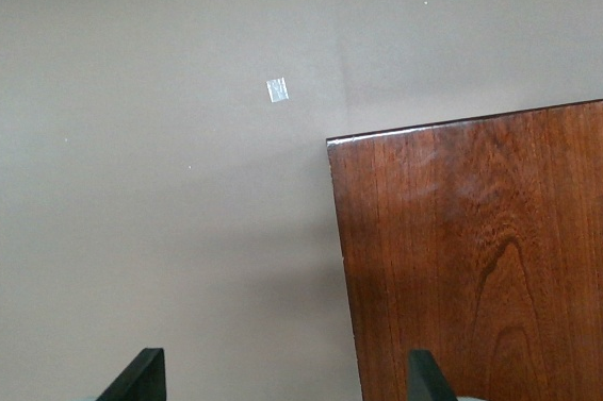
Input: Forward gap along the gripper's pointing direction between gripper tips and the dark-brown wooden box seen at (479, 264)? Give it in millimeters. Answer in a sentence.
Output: The approach depth from the fingertips to the dark-brown wooden box seen at (479, 264) is about 220 millimeters.
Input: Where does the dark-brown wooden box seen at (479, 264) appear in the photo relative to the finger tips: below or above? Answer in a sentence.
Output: The dark-brown wooden box seen at (479, 264) appears above the finger tips in the photo.
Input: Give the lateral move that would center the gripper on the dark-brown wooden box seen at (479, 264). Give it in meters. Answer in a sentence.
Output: Measured sideways from the fingers, the position of the dark-brown wooden box seen at (479, 264) is 0.166 meters right.
